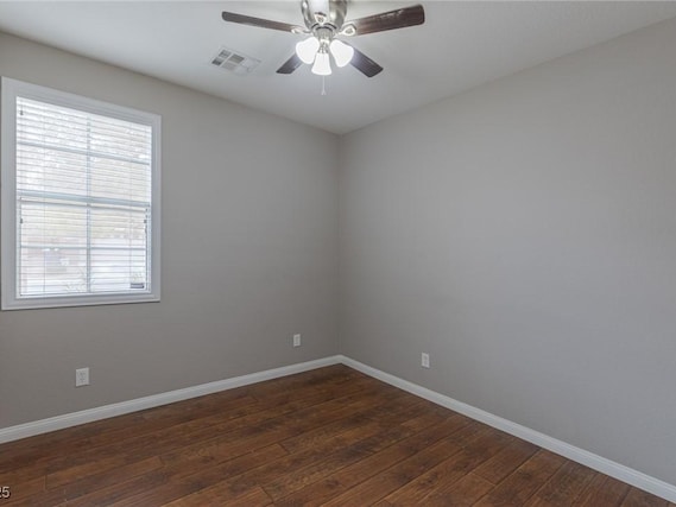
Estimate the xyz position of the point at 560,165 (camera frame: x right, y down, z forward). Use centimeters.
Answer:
(151, -60, 249)

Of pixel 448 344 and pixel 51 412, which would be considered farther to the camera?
pixel 448 344

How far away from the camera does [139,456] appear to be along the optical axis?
7.24 feet

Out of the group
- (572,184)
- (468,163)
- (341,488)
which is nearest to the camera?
(341,488)

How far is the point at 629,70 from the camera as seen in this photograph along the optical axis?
2.21m

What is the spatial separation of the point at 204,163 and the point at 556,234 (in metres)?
2.85

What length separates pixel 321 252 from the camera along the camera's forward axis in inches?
159

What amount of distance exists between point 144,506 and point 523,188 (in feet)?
10.1

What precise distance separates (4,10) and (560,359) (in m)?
4.11

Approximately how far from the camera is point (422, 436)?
2.60m

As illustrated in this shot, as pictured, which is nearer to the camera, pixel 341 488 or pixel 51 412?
pixel 341 488

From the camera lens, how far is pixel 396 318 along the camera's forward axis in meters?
3.59

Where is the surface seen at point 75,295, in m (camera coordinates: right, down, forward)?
(-1.93, 0.30, 2.53)

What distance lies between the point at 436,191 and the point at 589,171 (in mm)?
1142

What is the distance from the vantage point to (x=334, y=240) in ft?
13.7

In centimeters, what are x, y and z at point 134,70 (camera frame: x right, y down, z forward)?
(-160, -144, 273)

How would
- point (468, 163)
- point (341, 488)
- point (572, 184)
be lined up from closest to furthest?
point (341, 488)
point (572, 184)
point (468, 163)

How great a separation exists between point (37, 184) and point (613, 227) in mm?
3799

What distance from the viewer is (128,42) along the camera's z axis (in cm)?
234

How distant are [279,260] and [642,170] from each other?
2895 millimetres

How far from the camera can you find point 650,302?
7.02 ft

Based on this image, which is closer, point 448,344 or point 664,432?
point 664,432

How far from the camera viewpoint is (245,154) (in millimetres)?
3413
